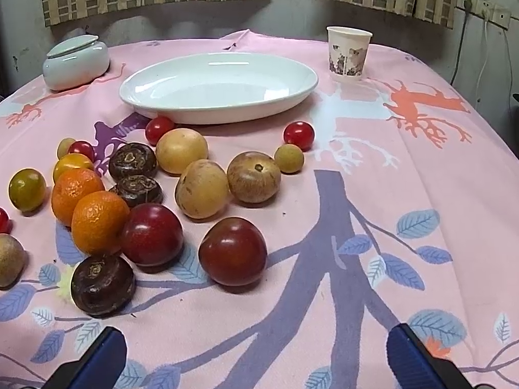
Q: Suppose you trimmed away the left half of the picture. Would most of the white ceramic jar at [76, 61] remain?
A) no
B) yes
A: A) no
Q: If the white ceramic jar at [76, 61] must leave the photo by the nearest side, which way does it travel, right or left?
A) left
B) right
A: A) left
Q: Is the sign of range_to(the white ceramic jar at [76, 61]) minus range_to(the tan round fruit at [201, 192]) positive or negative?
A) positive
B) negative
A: A) positive
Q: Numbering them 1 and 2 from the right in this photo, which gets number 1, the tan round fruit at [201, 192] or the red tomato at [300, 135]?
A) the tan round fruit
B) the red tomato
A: B) the red tomato
